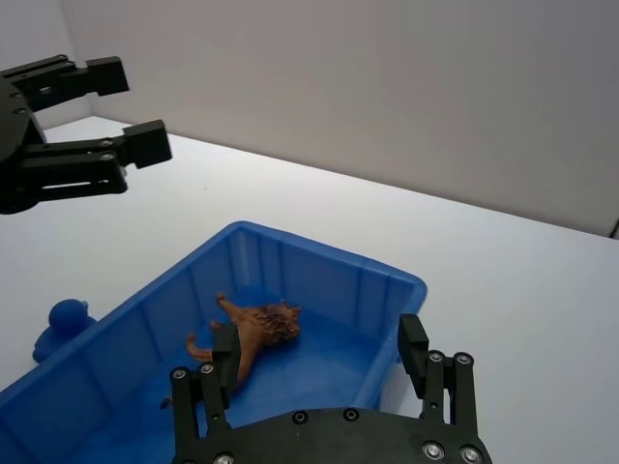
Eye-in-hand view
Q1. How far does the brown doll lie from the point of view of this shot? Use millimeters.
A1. 293 mm

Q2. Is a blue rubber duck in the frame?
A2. yes

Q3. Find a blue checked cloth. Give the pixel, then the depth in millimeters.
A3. not in the image

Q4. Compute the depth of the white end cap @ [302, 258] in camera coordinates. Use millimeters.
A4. white end cap not visible

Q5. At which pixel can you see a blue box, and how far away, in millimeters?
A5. [329, 255], 307 mm

